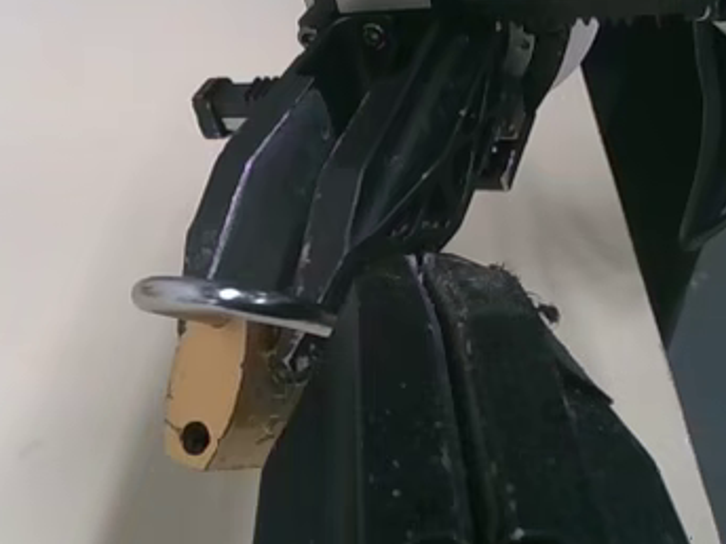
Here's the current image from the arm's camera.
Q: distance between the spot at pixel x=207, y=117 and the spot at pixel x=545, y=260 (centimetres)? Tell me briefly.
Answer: Looks like 20.4 cm.
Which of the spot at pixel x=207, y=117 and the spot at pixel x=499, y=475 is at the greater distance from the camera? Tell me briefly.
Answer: The more distant is the spot at pixel x=207, y=117.
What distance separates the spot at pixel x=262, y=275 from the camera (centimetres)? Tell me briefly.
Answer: Close to 11.1 cm.
